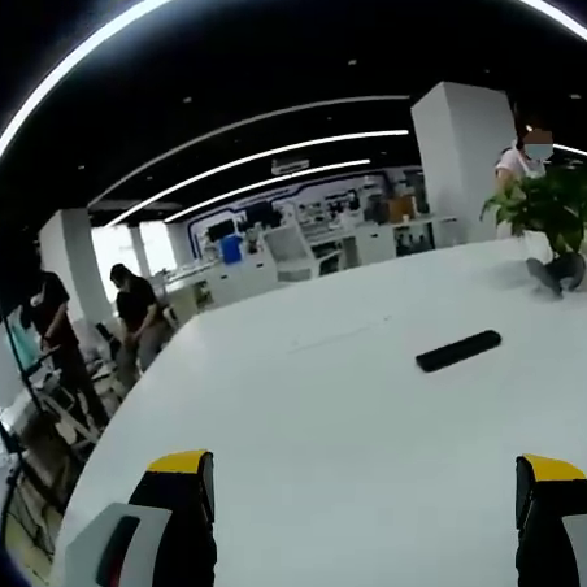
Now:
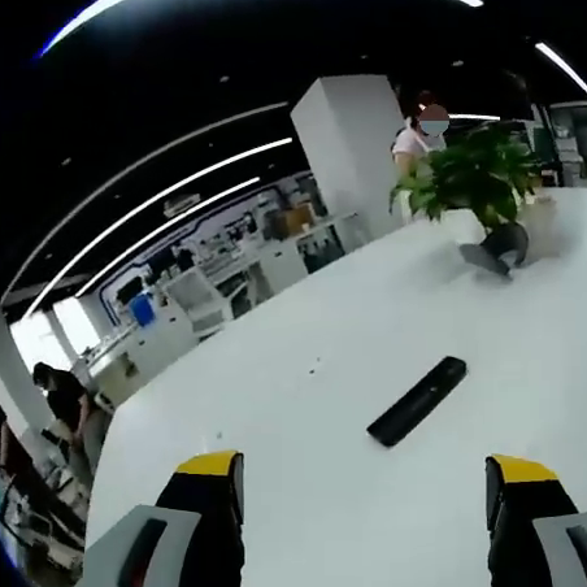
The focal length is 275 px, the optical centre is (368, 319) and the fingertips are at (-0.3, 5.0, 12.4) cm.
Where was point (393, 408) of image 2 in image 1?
[439, 349]
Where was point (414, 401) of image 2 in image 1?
[456, 348]
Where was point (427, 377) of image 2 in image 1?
[471, 337]
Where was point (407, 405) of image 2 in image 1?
[450, 350]
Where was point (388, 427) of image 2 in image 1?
[432, 358]
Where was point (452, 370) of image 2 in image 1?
[490, 339]
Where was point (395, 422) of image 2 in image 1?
[438, 357]
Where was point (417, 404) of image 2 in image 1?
[458, 350]
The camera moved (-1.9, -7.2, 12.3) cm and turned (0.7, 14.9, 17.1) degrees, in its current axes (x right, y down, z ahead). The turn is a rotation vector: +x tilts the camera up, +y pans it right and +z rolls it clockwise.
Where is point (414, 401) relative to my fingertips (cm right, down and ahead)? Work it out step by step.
Match in image 1: (456, 348)
Lens distortion: small
With the camera's turn undone = (456, 348) rotated by (-0.7, -14.9, -17.1) degrees = (388, 334)
Parallax in y = 334 - 401 = -67 px
Pixels from centre = 334 - 319 = 15 px
Depth = (focal length * move down - pixels from centre * move ahead) / parallax = (275 * (-7.2) - 15 * 12.3) / (-67) = (-1980 - 184.5) / (-67) = -2164.5 / (-67) = 32.3 cm
Right of the camera ~ 5.6 cm
Down from the camera ~ 10.0 cm
Offset = (right, down, depth) - fingertips = (5.6, 10.0, 32.3) - (-0.3, 5.0, 12.4) = (5.9, 5.0, 19.9) cm
Between the fingers? no
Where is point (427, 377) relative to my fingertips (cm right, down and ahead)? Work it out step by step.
Match in image 1: (471, 337)
Lens distortion: small
With the camera's turn undone = (471, 337) rotated by (-0.7, -14.9, -17.1) degrees = (397, 320)
Parallax in y = 320 - 377 = -57 px
Pixels from centre = 320 - 319 = 1 px
Depth = (focal length * move down - pixels from centre * move ahead) / parallax = (275 * (-7.2) - 1 * 12.3) / (-57) = (-1980 - 12.3) / (-57) = -1992.3 / (-57) = 35.0 cm
Right of the camera ~ 7.7 cm
Down from the camera ~ 7.5 cm
Offset = (right, down, depth) - fingertips = (7.7, 7.5, 35.0) - (-0.3, 5.0, 12.4) = (8.0, 2.5, 22.6) cm
Between the fingers? no
